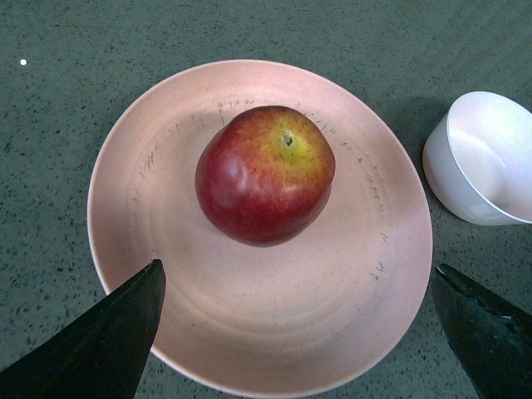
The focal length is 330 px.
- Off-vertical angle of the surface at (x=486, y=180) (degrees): 87
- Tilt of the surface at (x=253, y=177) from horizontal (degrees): 23
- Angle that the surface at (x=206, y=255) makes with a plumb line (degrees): 89
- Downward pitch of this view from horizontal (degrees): 61
